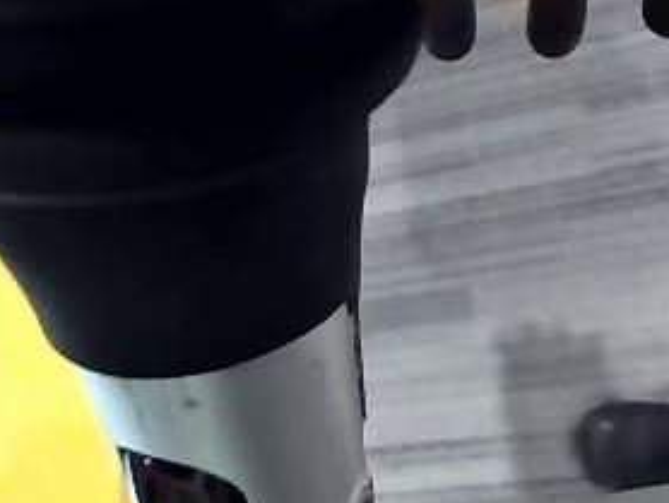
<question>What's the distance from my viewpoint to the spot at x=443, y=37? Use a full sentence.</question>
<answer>Measured from the camera, the spot at x=443, y=37 is 15.9 centimeters away.</answer>
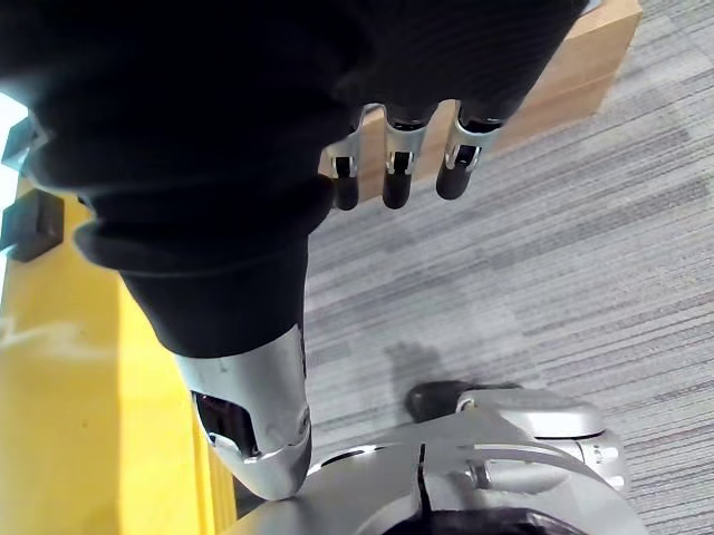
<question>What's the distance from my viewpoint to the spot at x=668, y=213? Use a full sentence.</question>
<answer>Measured from the camera, the spot at x=668, y=213 is 52.8 centimeters away.</answer>
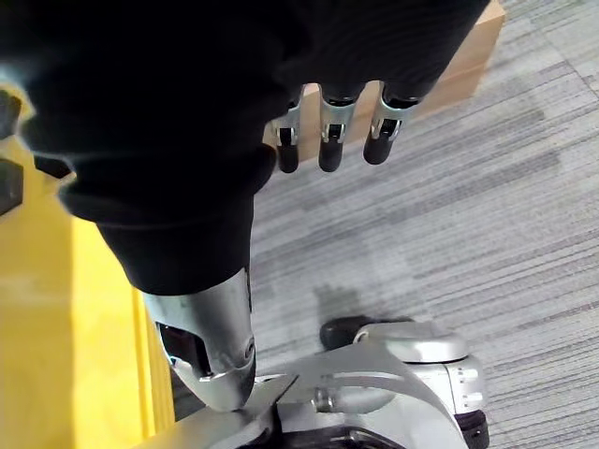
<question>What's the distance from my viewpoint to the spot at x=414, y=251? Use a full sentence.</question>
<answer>Measured from the camera, the spot at x=414, y=251 is 57.9 centimeters away.</answer>
